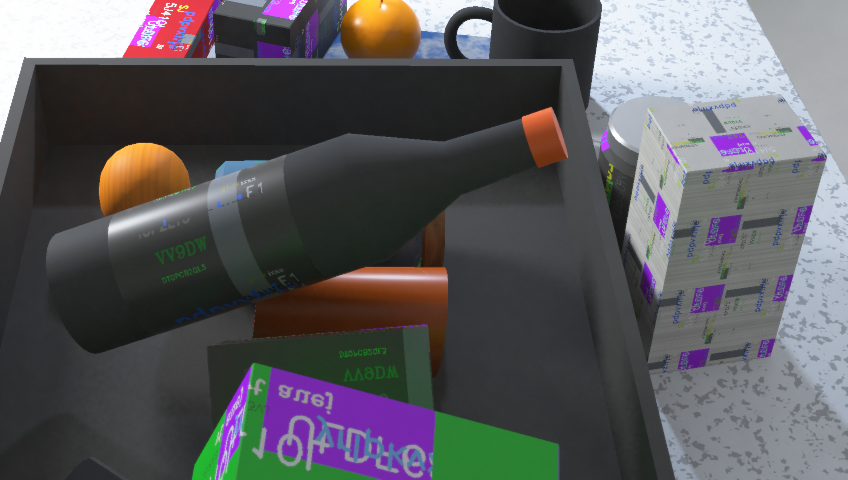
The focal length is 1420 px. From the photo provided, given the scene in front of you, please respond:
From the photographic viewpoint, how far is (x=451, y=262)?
0.99 m

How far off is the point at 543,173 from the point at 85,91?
343 mm

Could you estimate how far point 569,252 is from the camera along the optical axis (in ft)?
3.28

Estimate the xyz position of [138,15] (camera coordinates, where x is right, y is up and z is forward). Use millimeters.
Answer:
(-244, 192, 1216)

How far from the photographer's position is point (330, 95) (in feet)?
3.46

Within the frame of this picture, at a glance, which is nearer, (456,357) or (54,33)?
(456,357)

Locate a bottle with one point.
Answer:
[274,228]

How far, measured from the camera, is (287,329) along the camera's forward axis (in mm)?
857

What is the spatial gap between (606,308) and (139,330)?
0.29m

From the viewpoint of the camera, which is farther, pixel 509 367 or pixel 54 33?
pixel 54 33

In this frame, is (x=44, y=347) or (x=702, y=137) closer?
(x=702, y=137)

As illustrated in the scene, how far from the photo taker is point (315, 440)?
24.32 inches

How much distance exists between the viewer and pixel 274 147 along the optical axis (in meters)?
1.08

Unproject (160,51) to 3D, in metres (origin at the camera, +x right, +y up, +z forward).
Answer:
(-0.205, 0.147, 1.109)

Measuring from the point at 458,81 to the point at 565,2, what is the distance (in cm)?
13.5

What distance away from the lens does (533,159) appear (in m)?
0.79

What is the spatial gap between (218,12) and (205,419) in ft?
1.17

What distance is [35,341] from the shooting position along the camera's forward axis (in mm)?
912
